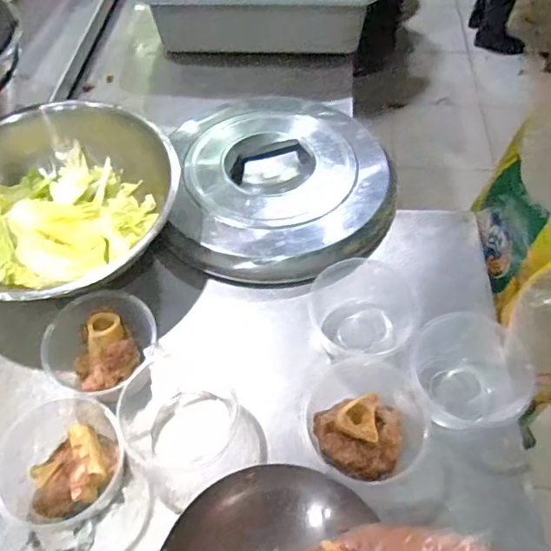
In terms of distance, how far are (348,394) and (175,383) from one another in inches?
9.61

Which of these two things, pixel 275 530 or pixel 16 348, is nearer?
pixel 275 530

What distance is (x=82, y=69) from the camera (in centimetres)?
106.0

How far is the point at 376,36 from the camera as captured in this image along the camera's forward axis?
6.830 ft

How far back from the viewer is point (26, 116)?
71.9 cm

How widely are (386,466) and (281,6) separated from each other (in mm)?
976

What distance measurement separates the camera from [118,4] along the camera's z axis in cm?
115.3

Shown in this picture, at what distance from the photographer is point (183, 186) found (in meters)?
0.831

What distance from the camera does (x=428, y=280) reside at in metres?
0.770

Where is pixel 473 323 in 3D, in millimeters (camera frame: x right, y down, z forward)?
(274, 67, 691)

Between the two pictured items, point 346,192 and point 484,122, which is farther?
point 484,122

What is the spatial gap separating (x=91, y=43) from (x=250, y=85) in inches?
14.04

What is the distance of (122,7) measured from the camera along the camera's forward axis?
1.158m

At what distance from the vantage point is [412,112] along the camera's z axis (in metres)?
2.163

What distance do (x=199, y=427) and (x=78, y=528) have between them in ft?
0.602

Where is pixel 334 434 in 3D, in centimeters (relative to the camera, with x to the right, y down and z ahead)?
(7.3, 19.7, 61.7)

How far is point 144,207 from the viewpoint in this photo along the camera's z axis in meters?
0.810

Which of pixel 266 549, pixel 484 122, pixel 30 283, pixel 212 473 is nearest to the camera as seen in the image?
pixel 266 549

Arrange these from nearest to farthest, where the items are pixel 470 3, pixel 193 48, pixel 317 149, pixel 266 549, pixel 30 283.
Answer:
pixel 266 549, pixel 30 283, pixel 317 149, pixel 193 48, pixel 470 3

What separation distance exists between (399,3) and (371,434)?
6.579ft

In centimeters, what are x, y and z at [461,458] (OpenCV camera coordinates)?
(23.5, 23.2, 63.3)

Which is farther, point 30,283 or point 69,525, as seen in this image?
point 30,283

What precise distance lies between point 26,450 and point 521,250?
71.7 cm
